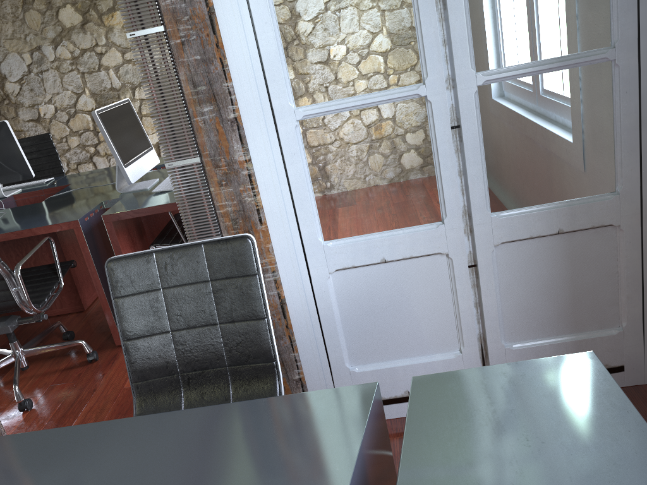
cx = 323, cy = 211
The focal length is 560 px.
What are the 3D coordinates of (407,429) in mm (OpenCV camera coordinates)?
(161, 416, 1067)

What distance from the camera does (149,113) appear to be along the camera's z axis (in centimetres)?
472

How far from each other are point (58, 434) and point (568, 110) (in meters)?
1.62

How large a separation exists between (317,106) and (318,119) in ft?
0.14

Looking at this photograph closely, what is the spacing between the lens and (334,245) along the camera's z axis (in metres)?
1.85

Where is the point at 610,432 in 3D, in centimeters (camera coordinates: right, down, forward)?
(49, 38, 96)

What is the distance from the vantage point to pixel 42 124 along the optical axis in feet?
15.7

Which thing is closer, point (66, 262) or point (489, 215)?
point (489, 215)

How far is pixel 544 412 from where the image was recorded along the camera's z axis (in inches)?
40.9

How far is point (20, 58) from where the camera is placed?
460 cm

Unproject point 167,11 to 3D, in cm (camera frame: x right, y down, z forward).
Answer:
(-45, -58, 162)

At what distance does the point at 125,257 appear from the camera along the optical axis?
1547mm

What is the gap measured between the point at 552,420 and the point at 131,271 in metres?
1.11

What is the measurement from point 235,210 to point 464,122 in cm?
77

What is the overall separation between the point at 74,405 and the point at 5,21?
3.41 metres

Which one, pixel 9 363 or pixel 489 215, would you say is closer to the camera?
pixel 489 215

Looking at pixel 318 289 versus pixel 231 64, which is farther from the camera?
pixel 318 289

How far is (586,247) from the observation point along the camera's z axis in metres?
1.84

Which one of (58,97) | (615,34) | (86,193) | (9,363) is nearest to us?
(615,34)

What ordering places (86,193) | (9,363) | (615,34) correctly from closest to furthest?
(615,34)
(9,363)
(86,193)

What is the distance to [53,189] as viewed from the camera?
374 cm

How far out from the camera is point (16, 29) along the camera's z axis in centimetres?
453

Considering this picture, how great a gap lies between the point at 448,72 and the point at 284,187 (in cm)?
62
